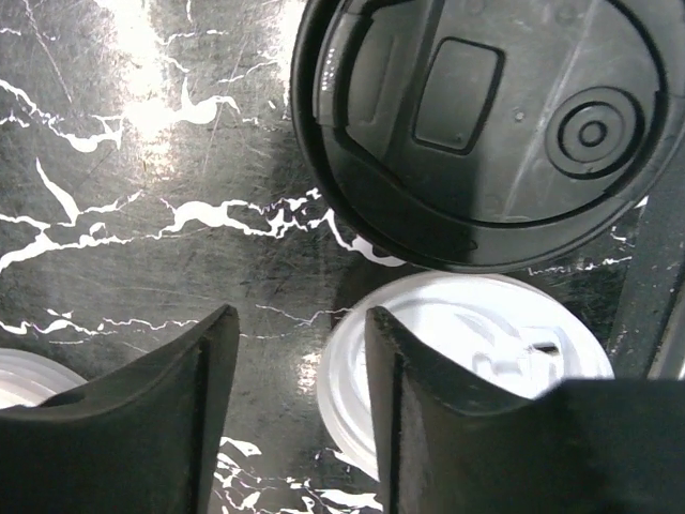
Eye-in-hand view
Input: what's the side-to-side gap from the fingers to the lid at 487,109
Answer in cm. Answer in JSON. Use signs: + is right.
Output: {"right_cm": 4.1}
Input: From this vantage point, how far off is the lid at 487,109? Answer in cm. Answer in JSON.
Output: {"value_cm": 9.4}
